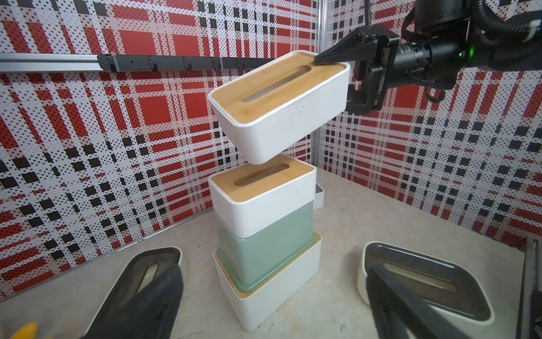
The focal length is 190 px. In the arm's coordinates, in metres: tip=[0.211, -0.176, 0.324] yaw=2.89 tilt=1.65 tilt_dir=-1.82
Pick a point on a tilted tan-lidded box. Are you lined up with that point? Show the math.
Tilted tan-lidded box: at (278, 96)
Spot straight below the gripper: below the picture
Offset right in the picture ≈ 0.008 m
Offset up in the picture ≈ 0.185 m
Picture right, in the arm's axes = (cos(yaw), sin(yaw)) = (cos(2.89), sin(2.89)) = (-0.969, 0.249)
Picture up, in the arm's axes = (-sin(yaw), cos(yaw)) = (-0.249, -0.969)
Move = offset right × picture right + offset up × picture up = 0.008 × (-0.969, 0.249) + 0.185 × (-0.249, -0.969) = (-0.054, -0.177) m
New position = tip + move = (0.211, -0.176) + (-0.054, -0.177) = (0.157, -0.353) m
Distance to move = √((-0.054)² + (-0.177)²) = 0.185 m
Lined up (within 0.02 m)? 0.185 ≥ 0.02, so no
